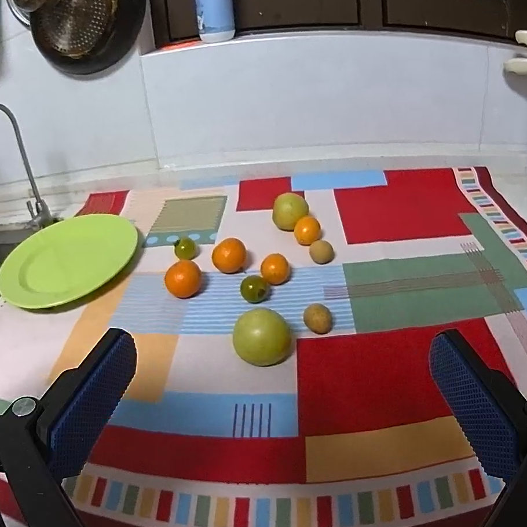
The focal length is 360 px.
Question: Pushing it toward the image centre, which direction does the faucet at (41, 216) go: right or left?
Options: right | left
Answer: right

Question: To wedge a folded napkin into the gap between the faucet at (41, 216) and the large green fruit at (263, 339), which side of the large green fruit at (263, 339) should it go against, from the camera's view: left or right?
Options: left | right
Answer: left

Question: Suppose the faucet at (41, 216) and the large green fruit at (263, 339) were shifted, keeping their distances from the camera, so it looked straight through both. Which would be in front, the large green fruit at (263, 339) or the faucet at (41, 216)?
Options: the large green fruit | the faucet
Answer: the large green fruit

Question: Which way should the lime-green plate at (70, 258) be pushed to move it toward the nearest side edge of the photo, right or left?
Options: right | left
Answer: left

